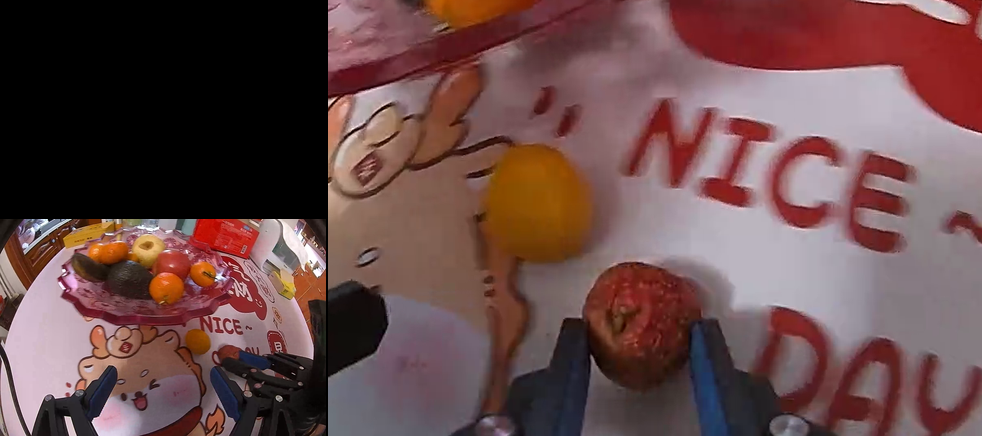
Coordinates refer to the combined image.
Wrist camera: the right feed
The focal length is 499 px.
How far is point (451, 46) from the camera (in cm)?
10.4
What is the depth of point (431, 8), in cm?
15.6
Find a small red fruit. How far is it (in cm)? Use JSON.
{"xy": [642, 325], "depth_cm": 11.3}
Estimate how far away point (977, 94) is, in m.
0.146
